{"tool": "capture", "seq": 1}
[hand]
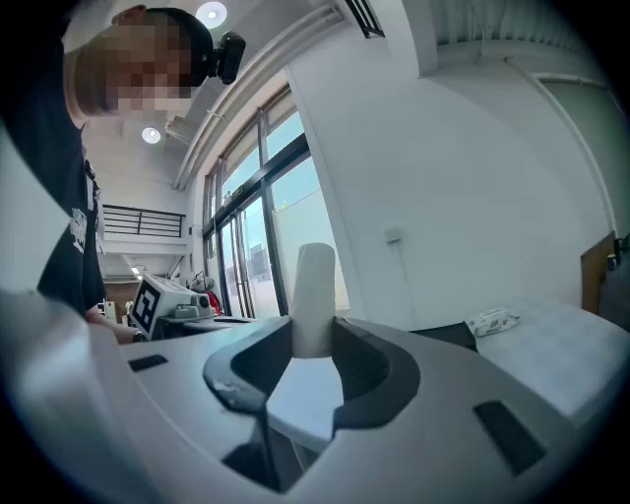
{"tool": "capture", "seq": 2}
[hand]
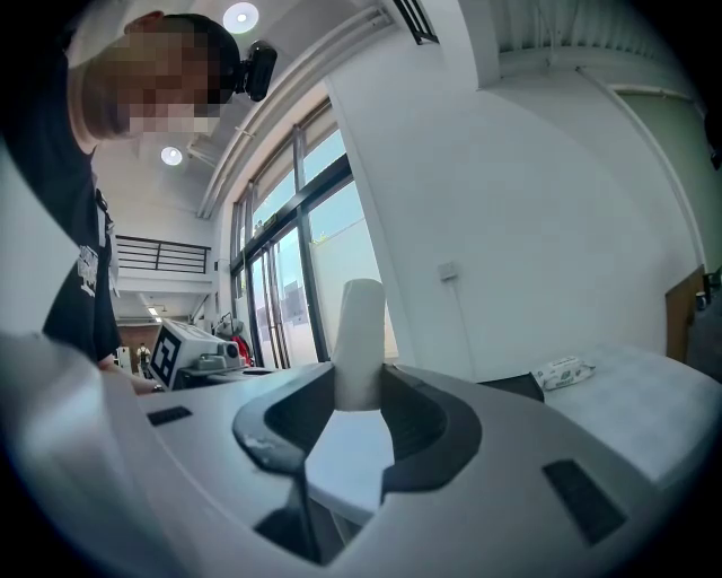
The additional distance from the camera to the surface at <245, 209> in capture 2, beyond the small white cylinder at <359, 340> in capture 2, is 294.2 centimetres.
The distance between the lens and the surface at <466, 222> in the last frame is 77.2 centimetres.
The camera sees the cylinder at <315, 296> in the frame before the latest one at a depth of 10.8 centimetres.
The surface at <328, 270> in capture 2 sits 172.5 centimetres from the camera.
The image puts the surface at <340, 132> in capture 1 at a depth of 102.8 centimetres.
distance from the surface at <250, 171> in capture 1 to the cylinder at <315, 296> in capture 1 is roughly 282.3 centimetres
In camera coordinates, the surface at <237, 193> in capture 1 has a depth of 223.0 centimetres.
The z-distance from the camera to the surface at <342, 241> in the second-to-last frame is 98.6 centimetres.
